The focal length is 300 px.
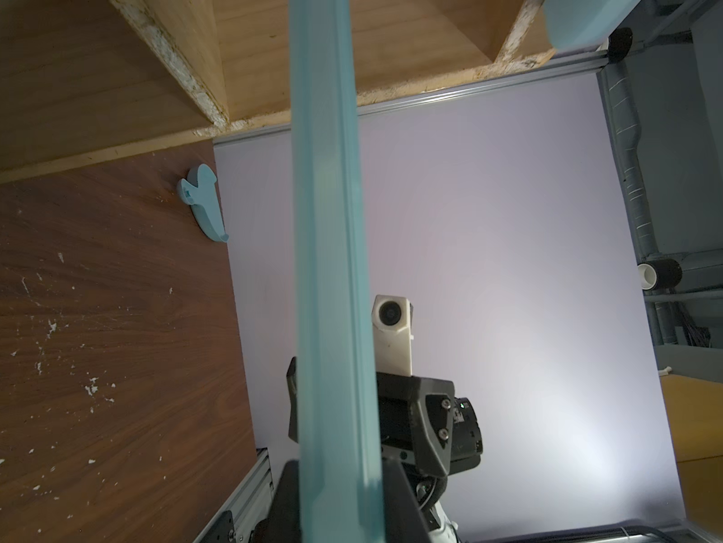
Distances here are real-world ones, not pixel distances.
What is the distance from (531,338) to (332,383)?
0.74 metres

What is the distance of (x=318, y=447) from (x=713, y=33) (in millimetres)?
2448

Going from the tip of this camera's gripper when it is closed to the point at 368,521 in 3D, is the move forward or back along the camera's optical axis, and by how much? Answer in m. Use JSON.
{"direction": "back", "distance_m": 0.025}

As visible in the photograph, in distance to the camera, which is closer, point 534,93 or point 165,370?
point 165,370

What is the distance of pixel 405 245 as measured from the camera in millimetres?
719

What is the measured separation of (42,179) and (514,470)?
0.90 meters

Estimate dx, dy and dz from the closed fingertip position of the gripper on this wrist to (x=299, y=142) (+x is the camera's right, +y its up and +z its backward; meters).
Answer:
(-0.016, 0.091, 0.003)

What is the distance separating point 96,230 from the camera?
1.170 ft

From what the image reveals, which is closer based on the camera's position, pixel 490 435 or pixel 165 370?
pixel 165 370

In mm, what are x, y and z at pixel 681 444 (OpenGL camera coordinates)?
(1033, -521, -958)

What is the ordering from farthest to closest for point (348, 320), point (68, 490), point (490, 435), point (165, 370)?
point (490, 435), point (165, 370), point (68, 490), point (348, 320)

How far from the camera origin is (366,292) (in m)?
0.08

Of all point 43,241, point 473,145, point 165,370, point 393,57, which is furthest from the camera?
point 473,145

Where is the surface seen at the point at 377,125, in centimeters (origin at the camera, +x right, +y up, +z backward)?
(3.9, 31.9, -74.8)

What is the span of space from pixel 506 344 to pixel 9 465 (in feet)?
2.50

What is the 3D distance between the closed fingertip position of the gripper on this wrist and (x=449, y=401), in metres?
0.17

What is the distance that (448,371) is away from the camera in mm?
683

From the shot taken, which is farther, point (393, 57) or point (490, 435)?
point (490, 435)

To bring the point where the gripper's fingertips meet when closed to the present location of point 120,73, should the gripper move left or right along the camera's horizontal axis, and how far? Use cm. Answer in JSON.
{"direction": "left", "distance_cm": 18.4}

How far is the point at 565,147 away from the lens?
0.73 meters

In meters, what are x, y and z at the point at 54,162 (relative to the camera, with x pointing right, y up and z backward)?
(-0.243, 0.080, -0.244)

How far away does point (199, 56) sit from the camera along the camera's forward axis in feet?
0.68

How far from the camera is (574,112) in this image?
2.434 ft

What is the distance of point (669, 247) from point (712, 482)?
1.26m

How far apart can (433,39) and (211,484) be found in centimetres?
60.4

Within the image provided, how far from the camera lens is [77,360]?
0.971ft

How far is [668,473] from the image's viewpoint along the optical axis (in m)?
0.64
